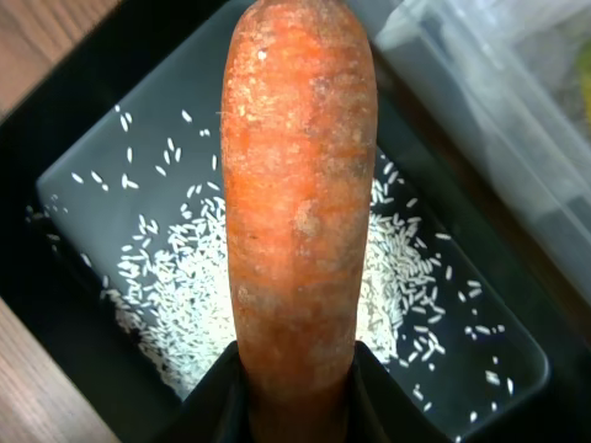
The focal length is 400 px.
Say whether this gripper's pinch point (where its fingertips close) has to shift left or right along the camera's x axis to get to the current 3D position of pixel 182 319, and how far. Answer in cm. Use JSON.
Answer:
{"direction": "left", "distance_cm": 5.8}

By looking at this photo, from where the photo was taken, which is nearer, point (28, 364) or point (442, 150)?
point (442, 150)

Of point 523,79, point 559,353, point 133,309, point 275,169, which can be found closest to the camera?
point 275,169

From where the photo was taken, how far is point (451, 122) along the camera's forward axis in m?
0.185

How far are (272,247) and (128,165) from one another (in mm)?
168

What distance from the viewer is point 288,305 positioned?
0.067 meters

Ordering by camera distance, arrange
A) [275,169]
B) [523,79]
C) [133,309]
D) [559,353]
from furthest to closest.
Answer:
[133,309] > [559,353] > [523,79] > [275,169]

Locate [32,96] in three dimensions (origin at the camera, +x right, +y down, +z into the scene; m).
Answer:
(-0.113, -0.054, 0.169)

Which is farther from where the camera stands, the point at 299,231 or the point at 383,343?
the point at 383,343

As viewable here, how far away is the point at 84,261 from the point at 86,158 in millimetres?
56

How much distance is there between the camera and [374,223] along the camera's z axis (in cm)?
19.7

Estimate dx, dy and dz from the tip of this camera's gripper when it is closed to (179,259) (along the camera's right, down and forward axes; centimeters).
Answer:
(-5.9, -1.4, 11.4)

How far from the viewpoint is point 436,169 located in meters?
0.192

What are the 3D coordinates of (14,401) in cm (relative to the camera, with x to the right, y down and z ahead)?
(-16.5, 10.6, 23.0)

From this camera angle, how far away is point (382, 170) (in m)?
0.195

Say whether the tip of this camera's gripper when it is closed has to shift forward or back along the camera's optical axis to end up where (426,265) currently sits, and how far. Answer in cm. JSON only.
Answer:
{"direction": "forward", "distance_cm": 10.2}

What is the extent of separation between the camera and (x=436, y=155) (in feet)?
0.628

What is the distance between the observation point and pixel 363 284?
0.199 metres

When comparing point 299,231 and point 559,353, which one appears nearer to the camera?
point 299,231

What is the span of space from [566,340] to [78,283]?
9.66 inches

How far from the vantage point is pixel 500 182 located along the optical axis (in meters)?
0.182

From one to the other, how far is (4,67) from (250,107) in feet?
0.727

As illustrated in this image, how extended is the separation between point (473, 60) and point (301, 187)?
0.135 meters

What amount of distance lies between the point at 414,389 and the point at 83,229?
193 mm

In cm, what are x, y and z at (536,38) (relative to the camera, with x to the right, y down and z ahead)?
(9.3, -7.1, 15.4)

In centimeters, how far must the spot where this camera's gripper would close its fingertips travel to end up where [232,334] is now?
12.1

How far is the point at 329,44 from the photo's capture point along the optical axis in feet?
0.199
